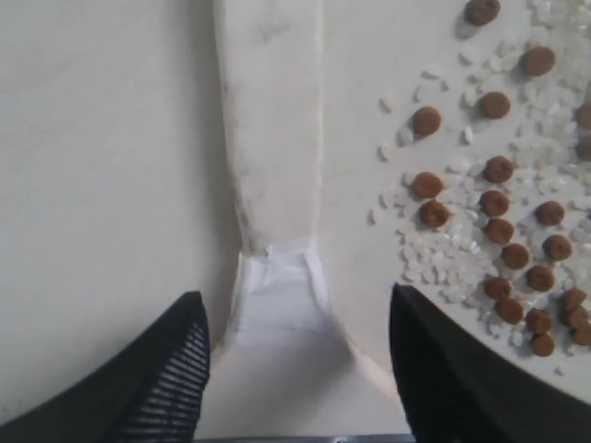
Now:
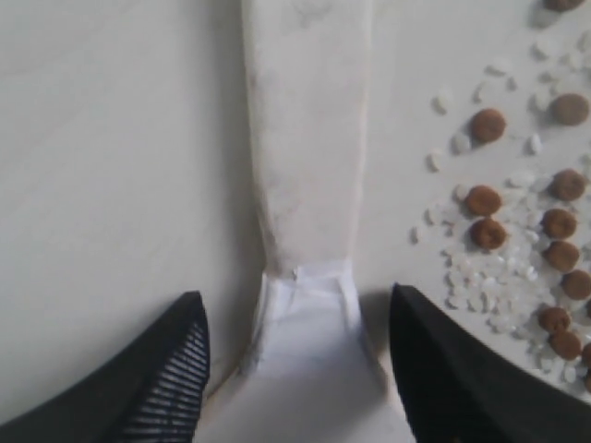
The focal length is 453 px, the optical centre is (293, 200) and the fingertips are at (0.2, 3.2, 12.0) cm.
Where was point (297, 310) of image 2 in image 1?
[269, 283]
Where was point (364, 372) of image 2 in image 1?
[332, 339]
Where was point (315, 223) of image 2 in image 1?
[282, 206]
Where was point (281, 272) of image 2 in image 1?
[254, 250]
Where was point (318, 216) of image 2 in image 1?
[284, 200]
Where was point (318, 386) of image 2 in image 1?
[292, 353]
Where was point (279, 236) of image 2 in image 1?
[252, 218]
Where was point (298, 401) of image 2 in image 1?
[275, 367]
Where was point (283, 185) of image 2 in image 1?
[253, 174]
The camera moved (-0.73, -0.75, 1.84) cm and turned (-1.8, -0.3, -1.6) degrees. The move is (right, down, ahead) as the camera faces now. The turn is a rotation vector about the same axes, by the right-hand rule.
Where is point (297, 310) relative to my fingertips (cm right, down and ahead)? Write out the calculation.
Same point in image 1: (269, 283)
Lens distortion: small
Corrected for the turn = (269, 283) rotated by (1.8, 0.3, 1.6) degrees = (269, 268)
Shift in y = 268 - 310 = -42 px
Pixels from centre = 268 - 200 = 68 px
Depth = (focal length * move down - pixels from centre * move ahead) / shift = (453 * (-0.75) - 68 * 1.84) / (-42) = (-339.75 - 125.12) / (-42) = -464.87 / (-42) = 11.1 cm
Right of the camera = (x - centre x) * depth / focal length = (297 - 293) * 11.1 / 453 = 0.1 cm
Down from the camera = (y - centre y) * depth / focal length = (310 - 200) * 11.1 / 453 = 2.7 cm
From the fingertips = (right, down, depth) - fingertips = (0.1, 2.7, 11.1) - (0.2, 3.2, 12.0) = (-0.1, -0.5, -0.9) cm
Between the fingers? yes
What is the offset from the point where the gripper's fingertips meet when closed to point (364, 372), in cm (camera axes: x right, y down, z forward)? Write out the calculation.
Same point in image 1: (332, 339)
Lens distortion: small
Corrected for the turn = (332, 339) rotated by (1.8, 0.3, 1.6) degrees = (330, 325)
Shift in y = 325 - 372 = -47 px
Pixels from centre = 325 - 200 = 125 px
Depth = (focal length * move down - pixels from centre * move ahead) / shift = (453 * (-0.75) - 125 * 1.84) / (-47) = (-339.75 - 230) / (-47) = -569.75 / (-47) = 12.1 cm
Right of the camera = (x - centre x) * depth / focal length = (364 - 293) * 12.1 / 453 = 1.9 cm
Down from the camera = (y - centre y) * depth / focal length = (372 - 200) * 12.1 / 453 = 4.6 cm
From the fingertips = (right, down, depth) - fingertips = (1.9, 4.6, 12.1) - (0.2, 3.2, 12.0) = (1.7, 1.4, 0.1) cm
Between the fingers? maybe
